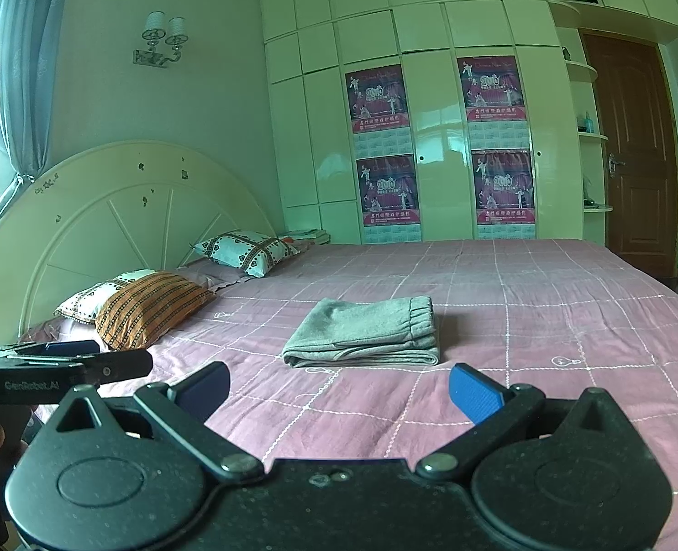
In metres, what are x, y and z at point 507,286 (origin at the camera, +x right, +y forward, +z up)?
(0.464, 0.856, -0.028)

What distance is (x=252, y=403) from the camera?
0.513 meters

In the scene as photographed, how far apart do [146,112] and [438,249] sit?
1.510 meters

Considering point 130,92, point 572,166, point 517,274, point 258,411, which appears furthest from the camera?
point 572,166

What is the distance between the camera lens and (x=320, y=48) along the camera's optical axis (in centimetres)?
200.0

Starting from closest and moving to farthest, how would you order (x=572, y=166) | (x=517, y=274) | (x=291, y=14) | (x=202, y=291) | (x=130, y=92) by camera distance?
(x=517, y=274) → (x=202, y=291) → (x=130, y=92) → (x=572, y=166) → (x=291, y=14)

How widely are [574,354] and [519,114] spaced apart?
1.795m

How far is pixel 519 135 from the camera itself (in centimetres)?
174.8

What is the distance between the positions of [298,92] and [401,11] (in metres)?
0.931

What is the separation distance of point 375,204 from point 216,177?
1.027 metres

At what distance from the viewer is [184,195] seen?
5.004 feet

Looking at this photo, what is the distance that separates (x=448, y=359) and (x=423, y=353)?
0.156ft

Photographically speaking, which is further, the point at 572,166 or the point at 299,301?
the point at 572,166

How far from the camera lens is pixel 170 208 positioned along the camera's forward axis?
1.450m

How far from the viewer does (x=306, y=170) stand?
7.574 ft

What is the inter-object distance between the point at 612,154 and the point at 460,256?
6.241 ft

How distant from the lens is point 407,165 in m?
2.062

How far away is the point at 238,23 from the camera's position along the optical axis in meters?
1.835

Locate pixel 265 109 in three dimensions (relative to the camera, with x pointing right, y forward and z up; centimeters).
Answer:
(-52.8, 219.3, 118.9)

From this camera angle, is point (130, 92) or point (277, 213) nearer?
point (130, 92)

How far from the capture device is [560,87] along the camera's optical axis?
60.80 inches

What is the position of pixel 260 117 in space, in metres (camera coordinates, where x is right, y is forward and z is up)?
(-0.546, 2.152, 1.101)

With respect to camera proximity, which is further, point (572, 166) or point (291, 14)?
point (291, 14)
